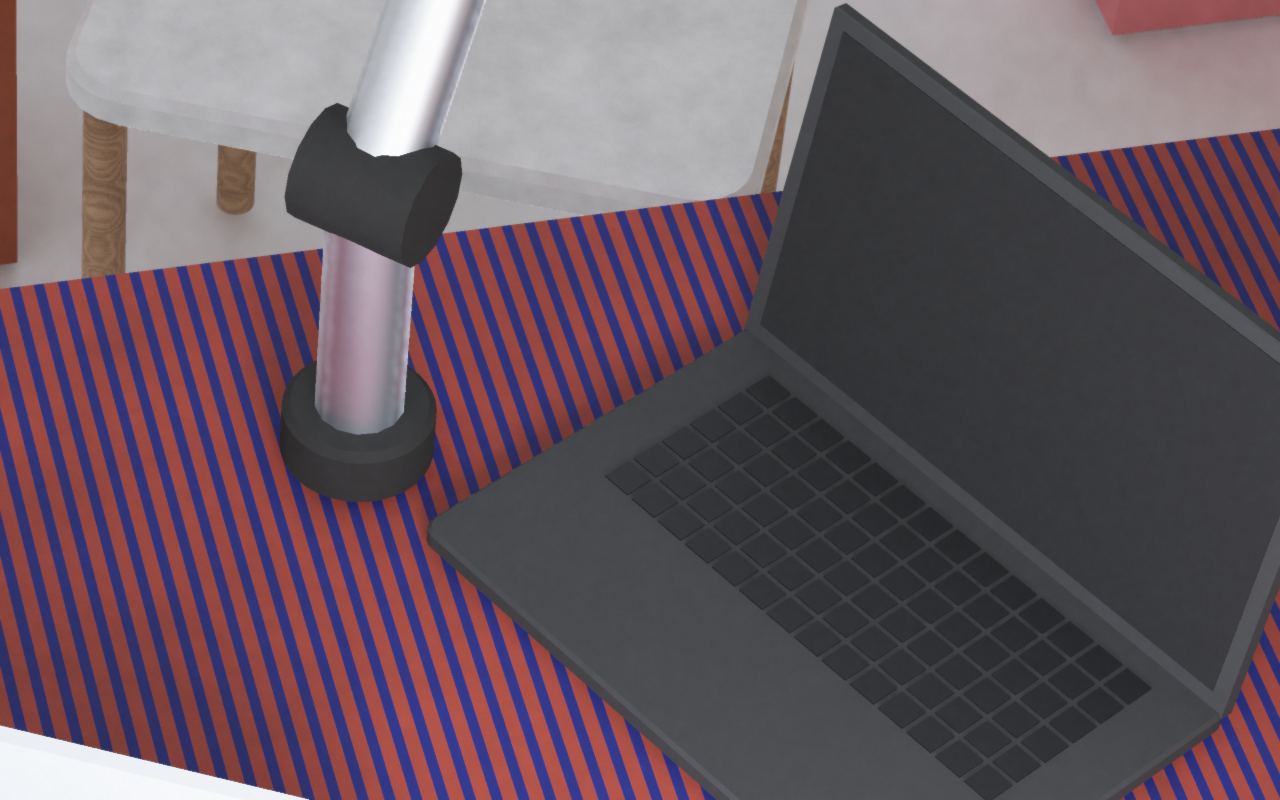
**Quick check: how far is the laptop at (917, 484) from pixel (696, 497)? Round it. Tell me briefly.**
Best guess: 0.1 metres.

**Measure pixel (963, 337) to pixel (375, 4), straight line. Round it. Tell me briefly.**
Straight line: 0.8 metres.

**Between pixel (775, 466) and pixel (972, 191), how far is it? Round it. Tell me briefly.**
About 0.2 metres apart.

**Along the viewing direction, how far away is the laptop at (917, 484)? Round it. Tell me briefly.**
2.5 metres.

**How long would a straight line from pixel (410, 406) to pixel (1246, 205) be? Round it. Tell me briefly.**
Around 0.5 metres, point to point.

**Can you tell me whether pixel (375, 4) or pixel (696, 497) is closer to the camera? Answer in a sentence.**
Pixel (696, 497) sits closer.

